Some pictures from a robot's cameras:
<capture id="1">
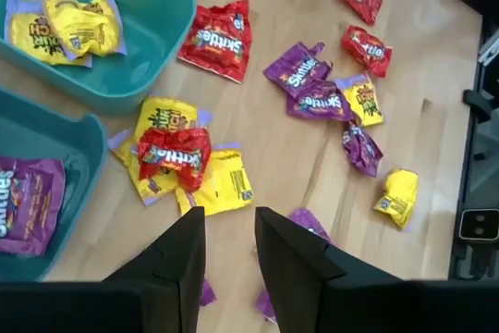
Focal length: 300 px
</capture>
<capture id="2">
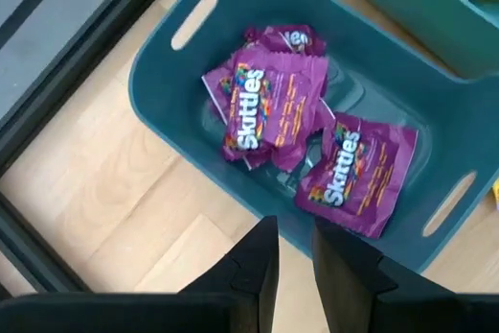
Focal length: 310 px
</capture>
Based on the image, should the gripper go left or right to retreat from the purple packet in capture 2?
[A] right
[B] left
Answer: [B] left
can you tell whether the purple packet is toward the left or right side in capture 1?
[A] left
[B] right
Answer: [A] left
